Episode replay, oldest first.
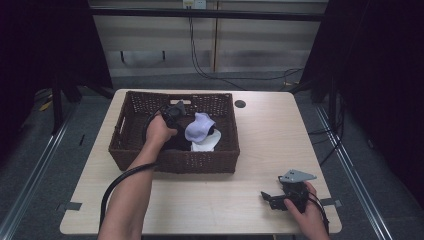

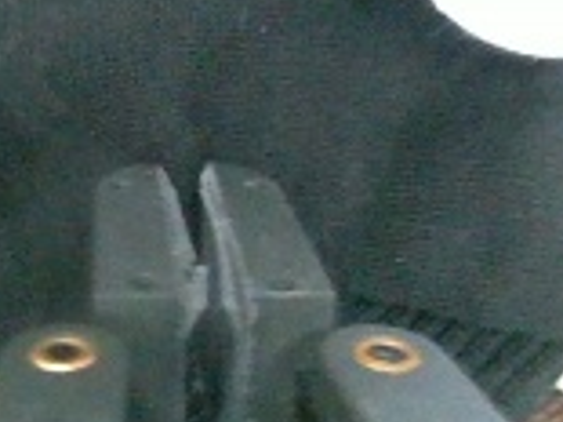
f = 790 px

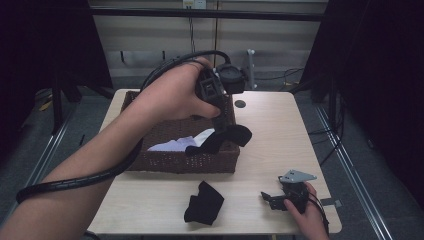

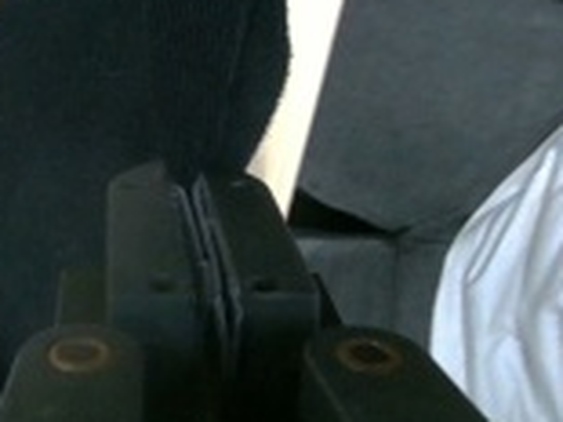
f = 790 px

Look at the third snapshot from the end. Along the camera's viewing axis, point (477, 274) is 10.3 cm out.
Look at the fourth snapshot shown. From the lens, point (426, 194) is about 57.0 cm away.
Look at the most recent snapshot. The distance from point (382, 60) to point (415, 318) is 17.3 cm.
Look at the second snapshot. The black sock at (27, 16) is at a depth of 8.7 cm.
